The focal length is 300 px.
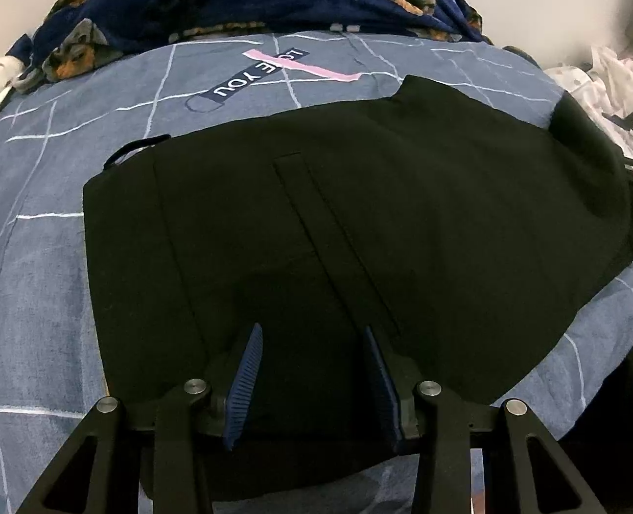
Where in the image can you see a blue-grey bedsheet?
(15, 264)

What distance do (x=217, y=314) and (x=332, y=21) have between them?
1.368 feet

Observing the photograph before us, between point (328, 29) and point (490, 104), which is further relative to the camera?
point (328, 29)

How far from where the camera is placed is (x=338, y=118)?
0.610 feet

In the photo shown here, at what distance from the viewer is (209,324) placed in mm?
117

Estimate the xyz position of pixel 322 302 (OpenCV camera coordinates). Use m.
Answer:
(0.003, 0.019, 0.128)

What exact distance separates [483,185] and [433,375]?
0.135m

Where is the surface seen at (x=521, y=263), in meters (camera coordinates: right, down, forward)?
(0.128, 0.004, 0.156)

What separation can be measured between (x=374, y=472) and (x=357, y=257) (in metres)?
0.099

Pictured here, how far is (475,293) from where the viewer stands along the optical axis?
14.1cm

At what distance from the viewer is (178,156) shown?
154 millimetres

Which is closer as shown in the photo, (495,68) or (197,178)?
(197,178)

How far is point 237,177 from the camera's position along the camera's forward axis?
152mm

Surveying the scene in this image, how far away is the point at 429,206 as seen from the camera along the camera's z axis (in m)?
0.160

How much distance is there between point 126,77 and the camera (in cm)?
23.5

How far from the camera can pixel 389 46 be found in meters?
0.335

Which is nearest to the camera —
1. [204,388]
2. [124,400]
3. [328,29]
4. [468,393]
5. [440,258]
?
[204,388]

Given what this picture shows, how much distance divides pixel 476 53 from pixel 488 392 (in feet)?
1.832
